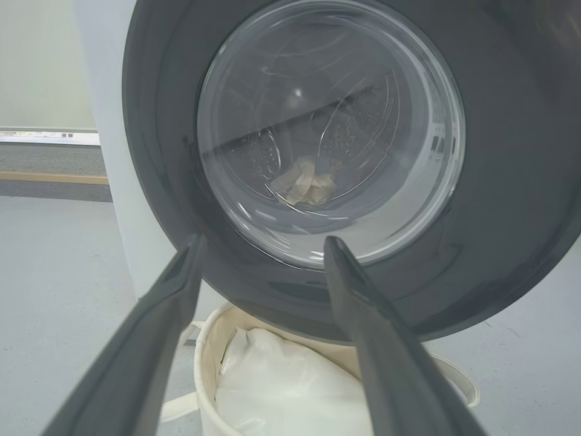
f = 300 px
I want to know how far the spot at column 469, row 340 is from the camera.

75.1 cm.

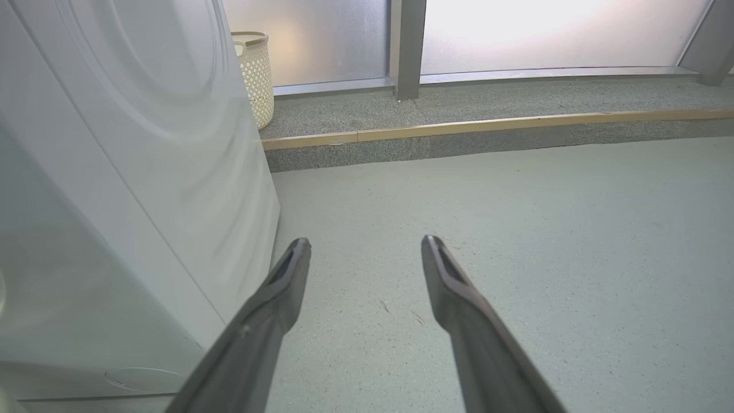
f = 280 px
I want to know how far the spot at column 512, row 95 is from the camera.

113.8 cm.

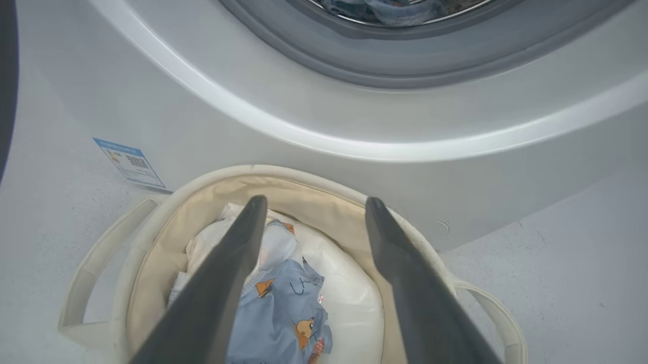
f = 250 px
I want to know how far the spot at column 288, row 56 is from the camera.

22.8 cm.

